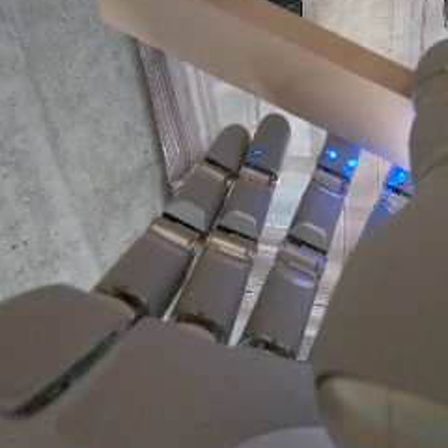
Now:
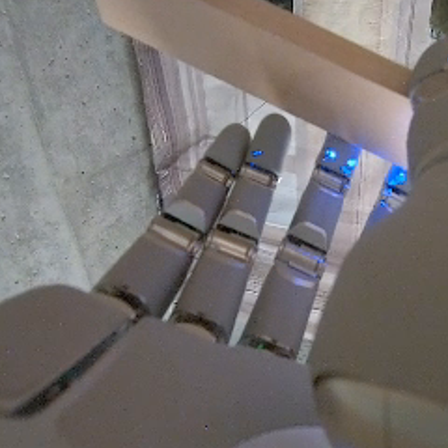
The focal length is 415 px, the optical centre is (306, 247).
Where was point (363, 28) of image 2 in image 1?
[374, 23]
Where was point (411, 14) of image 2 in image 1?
[424, 5]
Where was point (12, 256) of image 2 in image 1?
[36, 279]
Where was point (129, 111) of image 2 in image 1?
[140, 124]
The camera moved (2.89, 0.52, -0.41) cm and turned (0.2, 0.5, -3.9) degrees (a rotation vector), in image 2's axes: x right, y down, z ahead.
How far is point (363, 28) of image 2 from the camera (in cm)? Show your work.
Same point in image 1: (374, 23)
Lens distortion: small, but non-square pixels can throw off triangulation
Depth ≈ 56.9 cm
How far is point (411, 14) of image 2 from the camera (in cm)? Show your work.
Same point in image 1: (424, 5)
Lens distortion: small, but non-square pixels can throw off triangulation
Depth ≈ 54.0 cm
